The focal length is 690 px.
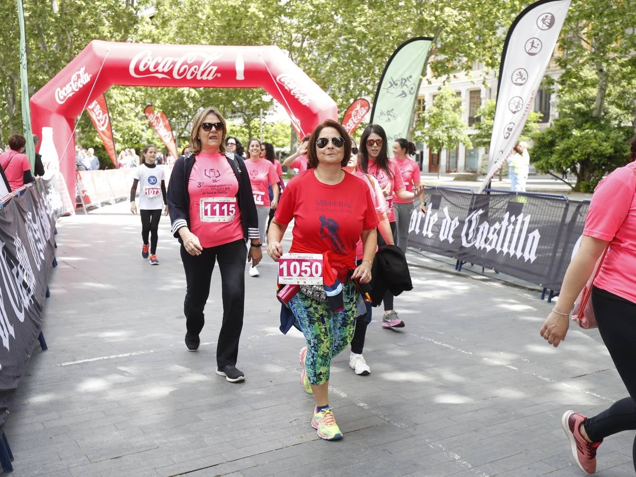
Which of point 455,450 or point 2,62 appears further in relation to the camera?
point 2,62

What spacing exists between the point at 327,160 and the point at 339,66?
28.5 meters

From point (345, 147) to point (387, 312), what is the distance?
3.07 m

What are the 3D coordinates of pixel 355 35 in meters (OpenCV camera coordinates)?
(1.61, -8.60, 29.45)

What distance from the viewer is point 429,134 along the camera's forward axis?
44.6 meters

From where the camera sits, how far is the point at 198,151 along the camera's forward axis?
5.50 m

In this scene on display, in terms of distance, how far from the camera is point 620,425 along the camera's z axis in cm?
333

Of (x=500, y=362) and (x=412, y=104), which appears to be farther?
(x=412, y=104)

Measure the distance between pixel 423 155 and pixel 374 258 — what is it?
63.6 meters

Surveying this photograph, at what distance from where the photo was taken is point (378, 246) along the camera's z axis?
5424 millimetres

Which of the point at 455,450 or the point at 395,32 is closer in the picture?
the point at 455,450

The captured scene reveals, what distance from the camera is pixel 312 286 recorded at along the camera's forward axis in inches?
160

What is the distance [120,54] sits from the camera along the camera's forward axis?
15.2 m

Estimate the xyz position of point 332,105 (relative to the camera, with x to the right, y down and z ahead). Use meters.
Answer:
(0.32, -2.94, 15.40)

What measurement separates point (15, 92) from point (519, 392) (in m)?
37.7

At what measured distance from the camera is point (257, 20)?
33762mm

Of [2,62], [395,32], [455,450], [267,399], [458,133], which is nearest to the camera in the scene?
[455,450]

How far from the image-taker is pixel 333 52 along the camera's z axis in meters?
31.5

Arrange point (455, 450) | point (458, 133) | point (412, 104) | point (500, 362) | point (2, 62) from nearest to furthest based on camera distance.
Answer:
1. point (455, 450)
2. point (500, 362)
3. point (412, 104)
4. point (2, 62)
5. point (458, 133)

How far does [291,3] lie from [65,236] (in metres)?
22.7

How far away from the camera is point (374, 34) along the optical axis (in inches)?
1141

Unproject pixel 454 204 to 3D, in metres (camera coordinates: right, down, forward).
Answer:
(2.14, -0.54, 10.85)

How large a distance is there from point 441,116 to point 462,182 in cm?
527
